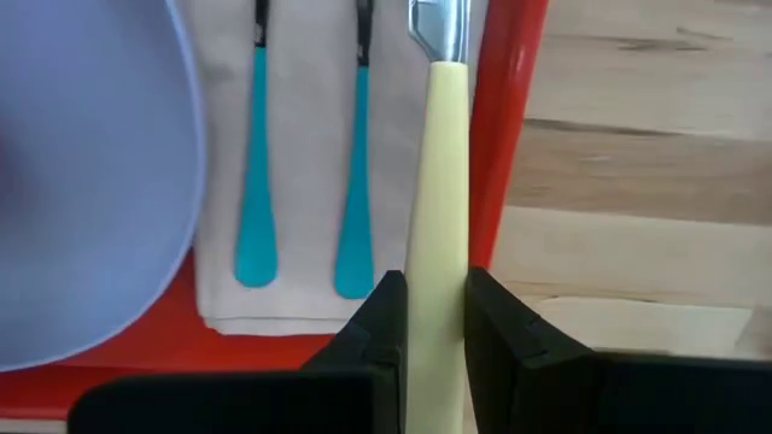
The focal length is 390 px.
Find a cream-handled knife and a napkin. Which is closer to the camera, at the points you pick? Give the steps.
Cream-handled knife: at (440, 181), depth ~ 9.6 cm
Napkin: at (308, 158), depth ~ 17.8 cm
Comparison: 9.6 < 17.8
Closer to the camera: cream-handled knife
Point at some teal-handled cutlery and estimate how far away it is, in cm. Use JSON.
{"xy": [255, 170], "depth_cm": 18.1}
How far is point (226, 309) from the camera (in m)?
0.205
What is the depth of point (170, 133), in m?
0.170
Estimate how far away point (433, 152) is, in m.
0.096
